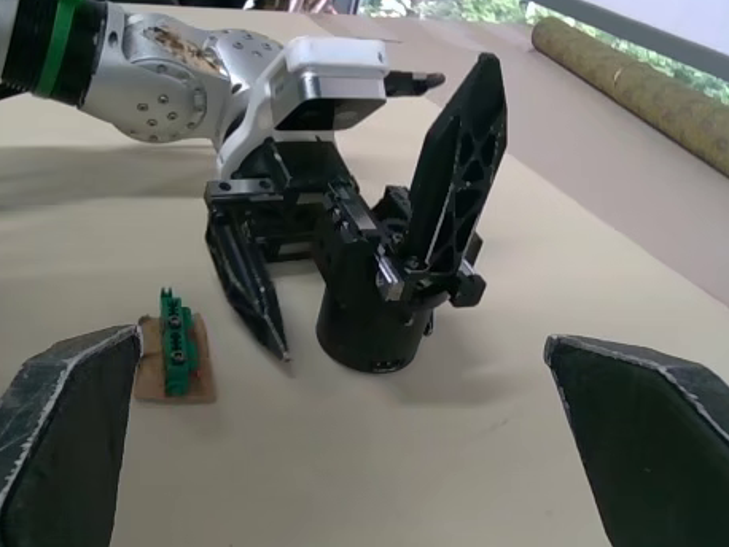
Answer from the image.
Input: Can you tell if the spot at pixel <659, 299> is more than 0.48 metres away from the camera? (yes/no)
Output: no
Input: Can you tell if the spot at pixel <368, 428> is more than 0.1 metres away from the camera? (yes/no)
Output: yes
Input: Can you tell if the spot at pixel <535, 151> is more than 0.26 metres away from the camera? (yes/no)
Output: yes
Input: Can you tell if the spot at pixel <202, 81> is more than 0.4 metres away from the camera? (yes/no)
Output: no
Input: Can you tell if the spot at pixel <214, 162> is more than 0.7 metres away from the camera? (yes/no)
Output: no
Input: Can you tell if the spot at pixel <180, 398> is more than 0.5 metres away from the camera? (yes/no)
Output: no
